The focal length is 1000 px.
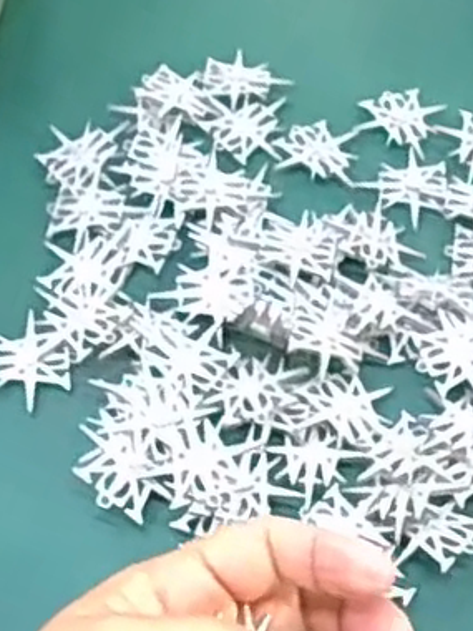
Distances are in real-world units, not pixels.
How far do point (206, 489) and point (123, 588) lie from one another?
7.6 cm

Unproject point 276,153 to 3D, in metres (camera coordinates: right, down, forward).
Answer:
(0.017, -0.068, 0.429)

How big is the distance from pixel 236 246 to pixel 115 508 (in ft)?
0.380

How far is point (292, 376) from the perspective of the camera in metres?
0.361

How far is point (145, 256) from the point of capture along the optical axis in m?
0.398

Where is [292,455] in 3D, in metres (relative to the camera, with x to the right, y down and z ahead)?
(0.020, 0.049, 0.344)

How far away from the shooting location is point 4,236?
0.407 meters

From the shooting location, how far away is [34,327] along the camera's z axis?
15.01 inches

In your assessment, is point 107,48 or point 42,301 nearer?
point 42,301

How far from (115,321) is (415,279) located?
115 millimetres

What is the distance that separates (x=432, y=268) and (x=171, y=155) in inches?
4.66

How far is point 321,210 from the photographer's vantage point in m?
0.412

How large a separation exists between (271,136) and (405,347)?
120mm

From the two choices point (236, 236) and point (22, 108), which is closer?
point (236, 236)

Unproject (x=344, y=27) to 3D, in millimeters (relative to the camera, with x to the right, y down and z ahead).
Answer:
(51, -134, 479)

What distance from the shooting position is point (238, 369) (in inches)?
14.27

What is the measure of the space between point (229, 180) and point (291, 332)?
0.085 metres

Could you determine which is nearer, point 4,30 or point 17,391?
point 17,391

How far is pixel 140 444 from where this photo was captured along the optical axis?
34.2 cm

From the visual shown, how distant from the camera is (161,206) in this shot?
0.409 meters
